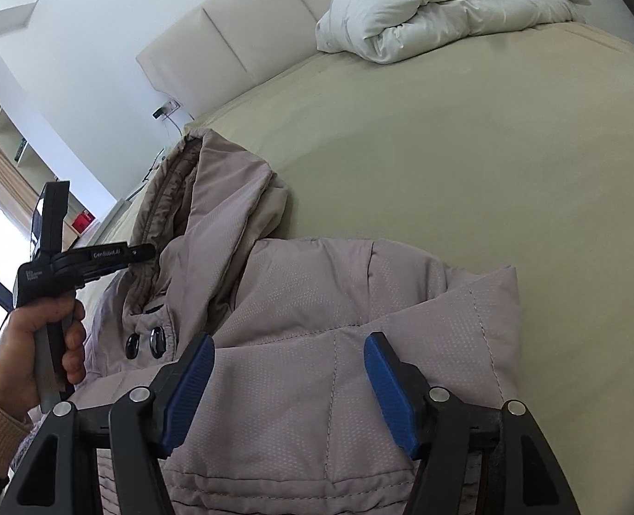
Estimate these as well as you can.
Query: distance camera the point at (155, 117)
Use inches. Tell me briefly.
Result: 57.5 inches from the camera.
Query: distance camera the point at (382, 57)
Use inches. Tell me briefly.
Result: 20.4 inches from the camera.
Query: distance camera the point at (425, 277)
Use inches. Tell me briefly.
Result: 5.9 inches from the camera.
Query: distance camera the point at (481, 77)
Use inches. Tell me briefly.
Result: 14.3 inches from the camera.
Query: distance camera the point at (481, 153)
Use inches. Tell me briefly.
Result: 9.9 inches from the camera.
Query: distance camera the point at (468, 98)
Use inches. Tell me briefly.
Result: 13.3 inches from the camera.
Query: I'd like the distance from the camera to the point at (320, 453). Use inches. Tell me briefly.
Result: Somewhere near 3.9 inches.
